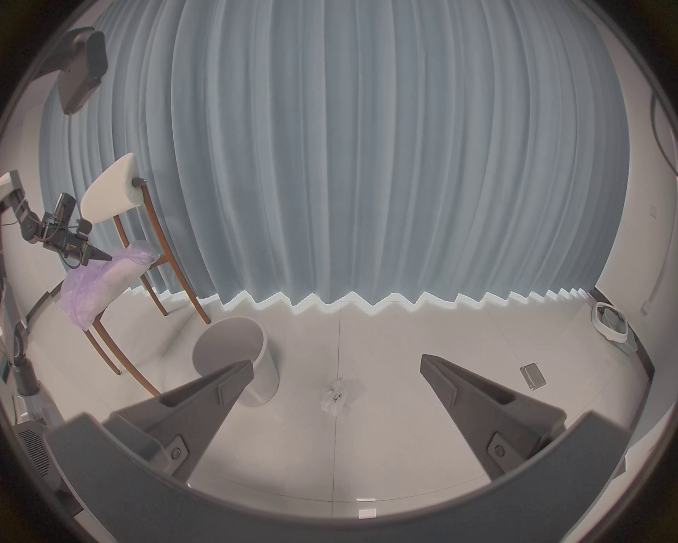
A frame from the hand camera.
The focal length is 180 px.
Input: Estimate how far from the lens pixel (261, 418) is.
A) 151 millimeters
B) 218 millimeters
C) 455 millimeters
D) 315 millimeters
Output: C
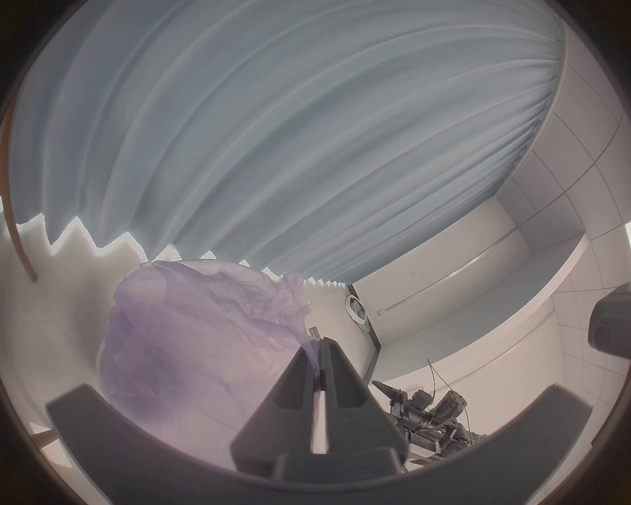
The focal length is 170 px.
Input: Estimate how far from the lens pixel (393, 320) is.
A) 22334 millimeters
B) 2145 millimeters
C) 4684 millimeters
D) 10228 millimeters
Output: B
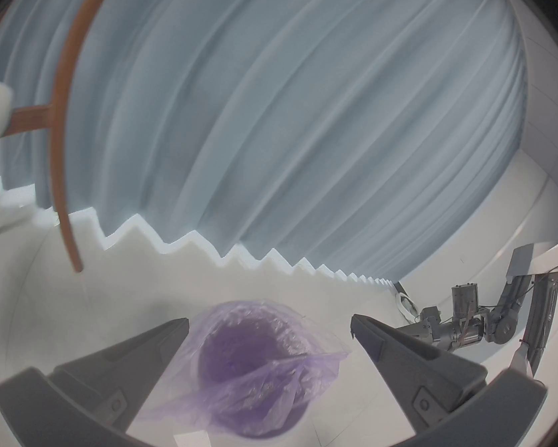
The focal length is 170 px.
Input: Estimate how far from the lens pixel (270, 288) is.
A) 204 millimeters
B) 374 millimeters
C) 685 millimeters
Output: C
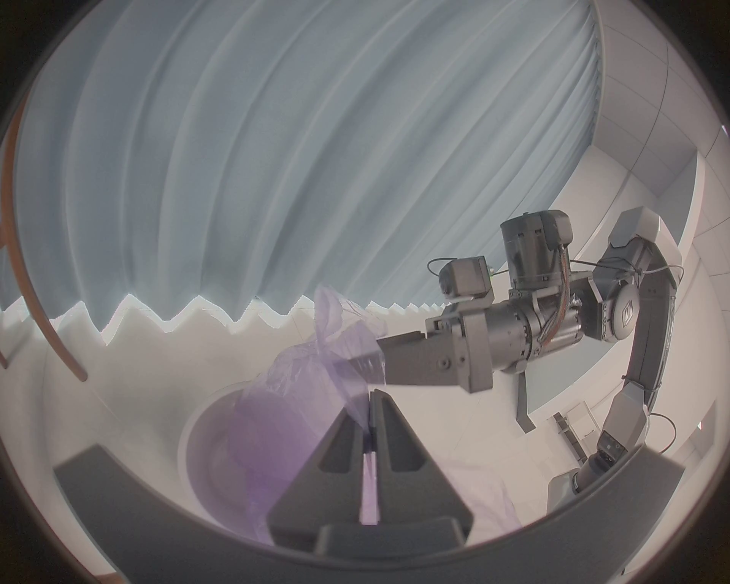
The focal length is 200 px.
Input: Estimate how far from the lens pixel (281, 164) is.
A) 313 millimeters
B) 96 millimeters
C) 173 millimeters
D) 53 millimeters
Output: A
